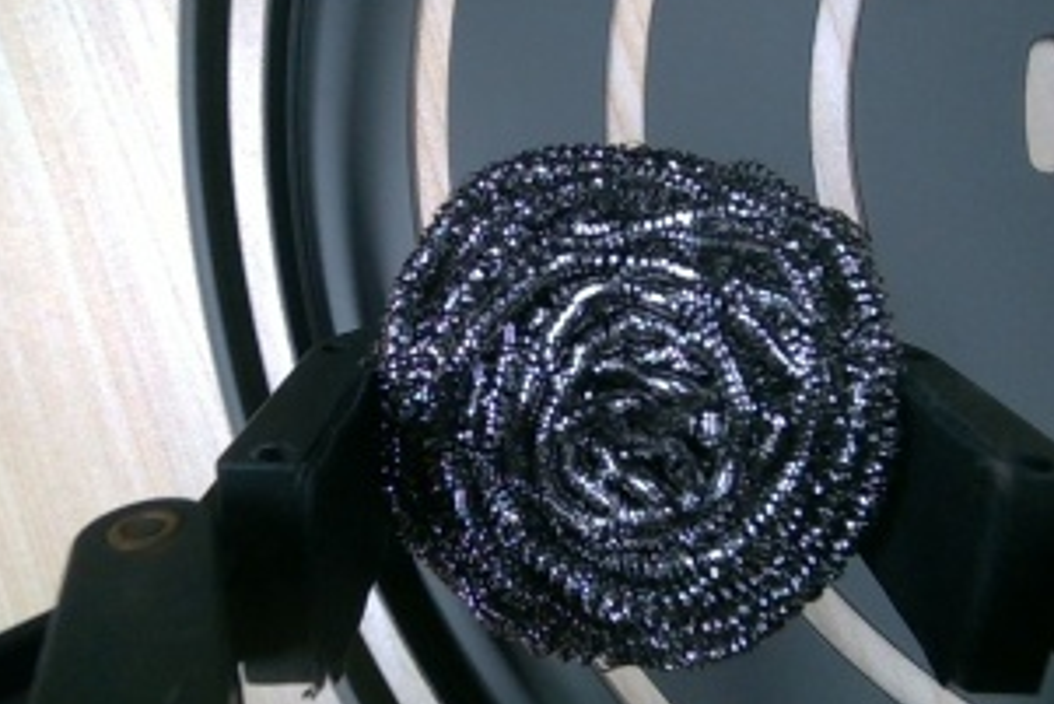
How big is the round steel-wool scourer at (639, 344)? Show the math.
Physical span ≈ 4.6 cm
Endpoints: (624, 662), (649, 148)
Span in the image = sqrt((649 - 624)^2 + (662 - 148)^2) = 515 px
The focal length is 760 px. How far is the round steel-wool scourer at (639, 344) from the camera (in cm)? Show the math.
Depth = focal length * physical span / span in the image = 760 * 4.6 / 515 = 6.8 cm
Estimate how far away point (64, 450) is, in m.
0.17
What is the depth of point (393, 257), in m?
0.16
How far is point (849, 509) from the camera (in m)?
0.07
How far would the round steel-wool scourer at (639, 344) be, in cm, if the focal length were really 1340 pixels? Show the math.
Depth = focal length * physical span / span in the image = 1340 * 4.6 / 515 = 12.0 cm
